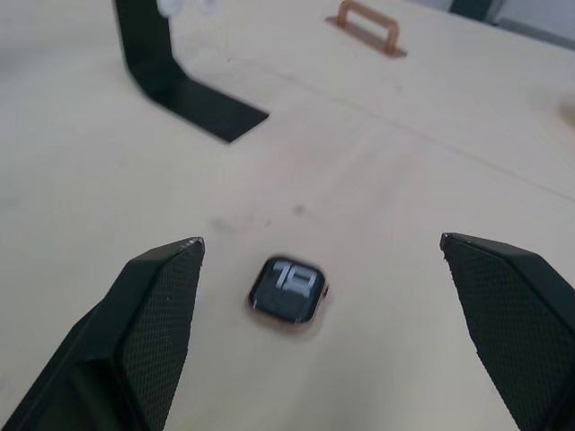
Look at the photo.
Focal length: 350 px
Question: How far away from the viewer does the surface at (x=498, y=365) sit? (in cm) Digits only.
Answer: 7.7

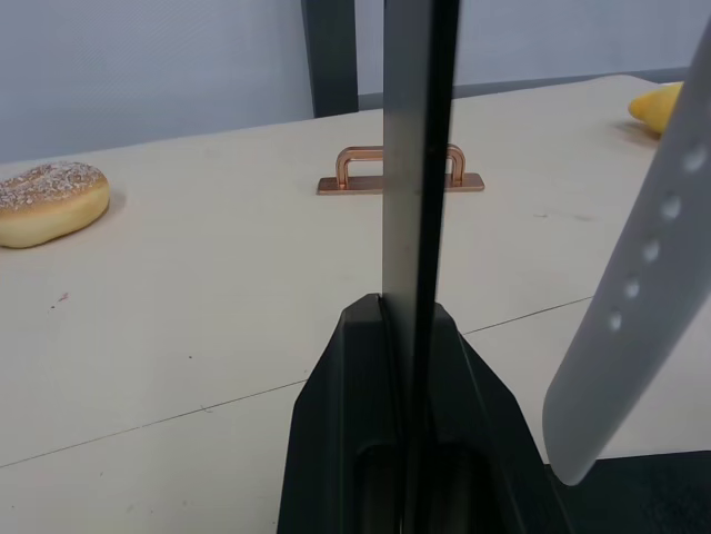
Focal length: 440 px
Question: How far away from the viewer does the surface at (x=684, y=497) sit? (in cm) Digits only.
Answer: 14.0

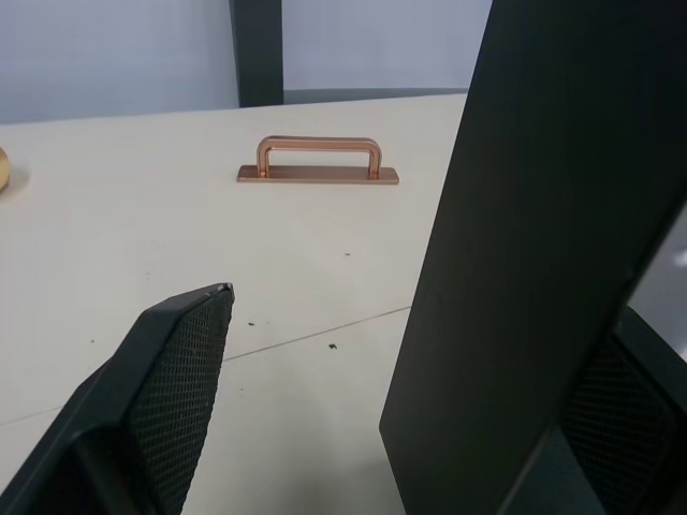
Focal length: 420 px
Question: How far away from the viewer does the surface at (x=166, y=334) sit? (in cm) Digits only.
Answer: 6.9

